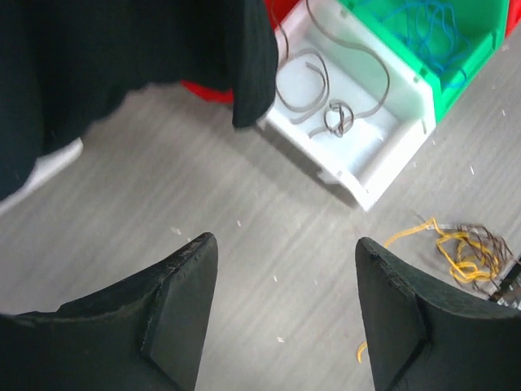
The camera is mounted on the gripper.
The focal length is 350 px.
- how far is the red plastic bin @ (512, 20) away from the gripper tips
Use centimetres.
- 37.9 centimeters.
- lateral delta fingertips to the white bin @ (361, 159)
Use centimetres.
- Right by 8.2 centimeters.
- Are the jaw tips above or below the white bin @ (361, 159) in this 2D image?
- Below.
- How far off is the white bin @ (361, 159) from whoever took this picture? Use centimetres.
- 39.5 centimeters.
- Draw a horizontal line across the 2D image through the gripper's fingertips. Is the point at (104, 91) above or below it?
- Above.
